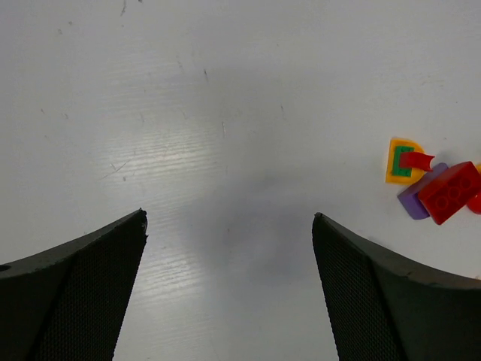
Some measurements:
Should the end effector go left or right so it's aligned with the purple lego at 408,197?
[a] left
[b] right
[b]
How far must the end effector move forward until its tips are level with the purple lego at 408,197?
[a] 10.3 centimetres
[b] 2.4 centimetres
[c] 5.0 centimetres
[a]
